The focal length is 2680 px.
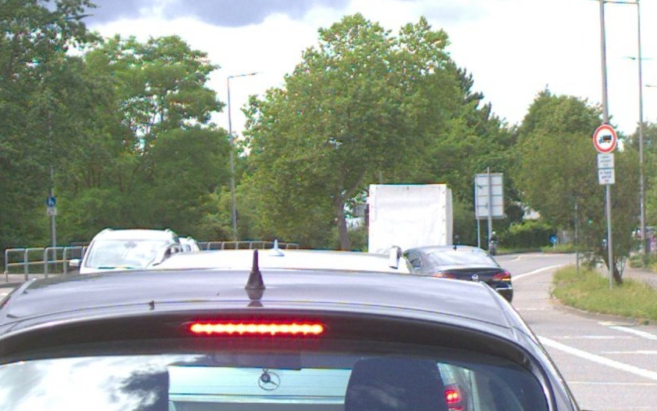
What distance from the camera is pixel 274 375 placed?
511 cm

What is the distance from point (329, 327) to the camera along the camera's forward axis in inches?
208

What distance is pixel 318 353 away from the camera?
5.14 meters

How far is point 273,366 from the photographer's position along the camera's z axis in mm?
5126

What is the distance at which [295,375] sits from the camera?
16.7 feet

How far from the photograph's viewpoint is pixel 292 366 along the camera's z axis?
514cm

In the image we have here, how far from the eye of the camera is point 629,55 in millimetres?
66568
